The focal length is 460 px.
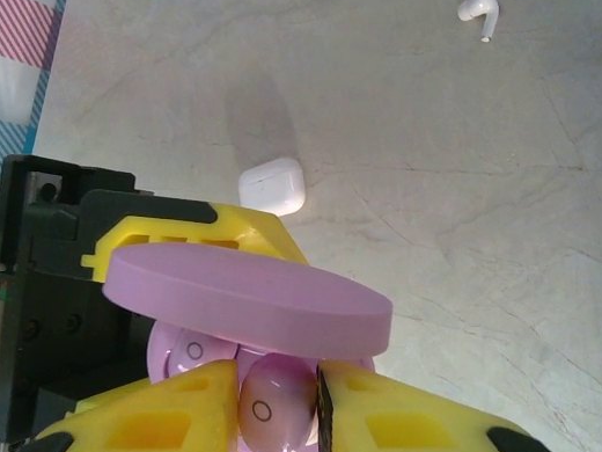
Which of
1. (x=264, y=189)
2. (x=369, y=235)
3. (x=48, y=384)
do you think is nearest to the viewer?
(x=48, y=384)

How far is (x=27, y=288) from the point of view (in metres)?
0.127

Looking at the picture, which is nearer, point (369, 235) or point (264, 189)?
point (369, 235)

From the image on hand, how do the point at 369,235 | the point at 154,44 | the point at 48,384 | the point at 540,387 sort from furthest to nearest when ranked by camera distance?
the point at 154,44
the point at 369,235
the point at 540,387
the point at 48,384

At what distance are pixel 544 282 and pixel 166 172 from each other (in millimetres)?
342

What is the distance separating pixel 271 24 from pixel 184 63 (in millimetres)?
109

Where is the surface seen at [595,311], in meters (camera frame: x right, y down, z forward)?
(0.160, 0.046, 0.258)

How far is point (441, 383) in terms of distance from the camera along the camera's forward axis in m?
0.300

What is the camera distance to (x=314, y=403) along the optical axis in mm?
92

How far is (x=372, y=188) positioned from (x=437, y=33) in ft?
0.372

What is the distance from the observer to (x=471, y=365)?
11.46 inches

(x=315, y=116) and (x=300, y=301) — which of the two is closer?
(x=300, y=301)

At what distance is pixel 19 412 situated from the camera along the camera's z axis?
12.9 cm

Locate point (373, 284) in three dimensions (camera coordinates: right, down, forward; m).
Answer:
(0.051, 0.041, 0.328)

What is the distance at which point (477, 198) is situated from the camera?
11.52 inches

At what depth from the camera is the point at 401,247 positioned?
1.044 feet

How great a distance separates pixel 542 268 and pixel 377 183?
0.379 feet

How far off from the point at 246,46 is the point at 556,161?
0.267m

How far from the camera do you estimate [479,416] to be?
0.228 feet

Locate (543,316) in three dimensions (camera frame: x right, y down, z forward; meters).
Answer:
(0.139, 0.052, 0.271)

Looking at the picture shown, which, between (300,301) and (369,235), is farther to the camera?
(369,235)

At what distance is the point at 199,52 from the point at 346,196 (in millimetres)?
219

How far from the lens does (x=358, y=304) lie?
0.086 meters
